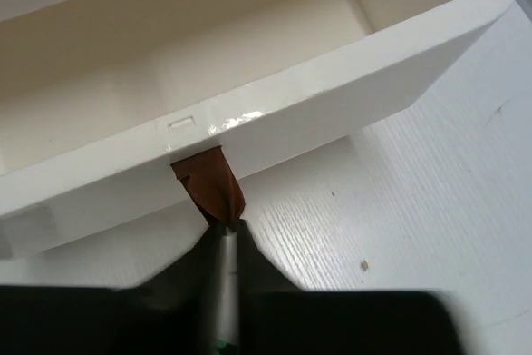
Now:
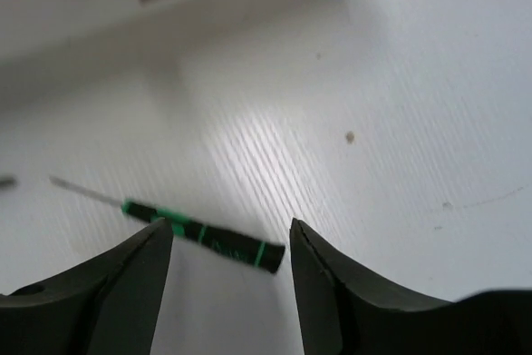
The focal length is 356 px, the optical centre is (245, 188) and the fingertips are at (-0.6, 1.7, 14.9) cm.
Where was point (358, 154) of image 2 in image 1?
[372, 281]
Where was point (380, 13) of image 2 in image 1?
[385, 156]
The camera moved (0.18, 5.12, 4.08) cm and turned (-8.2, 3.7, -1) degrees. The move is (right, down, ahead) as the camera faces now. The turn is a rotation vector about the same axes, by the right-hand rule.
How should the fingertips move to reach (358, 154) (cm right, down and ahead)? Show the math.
Match in image 1: (372, 281)
Lens distortion: small
Corrected for the turn = (372, 281) rotated by (8.2, -3.7, 1) degrees = (343, 229)
Disparity in y = 229 - 154 = 75 px
Pixels from centre = 229 - 188 = 41 px
Depth = (focal length * move down - pixels from centre * move ahead) / disparity = (356 * 5.12 - 41 * 4.08) / 75 = (1822.72 - 167.28) / 75 = 1655.44 / 75 = 22.1 cm
Right of the camera = (x - centre x) * depth / focal length = (358 - 245) * 22.1 / 356 = 7.0 cm
Down from the camera = (y - centre y) * depth / focal length = (154 - 188) * 22.1 / 356 = -2.1 cm
From the fingertips = (right, down, depth) - fingertips = (7.0, -2.1, 22.1) - (-0.6, 1.7, 14.9) = (7.6, -3.8, 7.2) cm
If I closed now, would that point be between the fingertips? no
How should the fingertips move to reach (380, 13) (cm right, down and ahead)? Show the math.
Match in image 1: (385, 156)
Lens distortion: small
Corrected for the turn = (385, 156) rotated by (8.2, -3.7, 1) degrees = (363, 107)
Disparity in y = 107 - 13 = 94 px
Pixels from centre = 107 - 188 = -81 px
Depth = (focal length * move down - pixels from centre * move ahead) / disparity = (356 * 5.12 - (-81) * 4.08) / 94 = (1822.72 - (-330.48)) / 94 = 2153.2 / 94 = 22.9 cm
Right of the camera ≈ 8.8 cm
Down from the camera ≈ -11.4 cm
From the fingertips = (right, down, depth) - fingertips = (8.8, -11.4, 22.9) - (-0.6, 1.7, 14.9) = (9.4, -13.1, 8.0) cm
If I closed now, would that point be between the fingertips? no
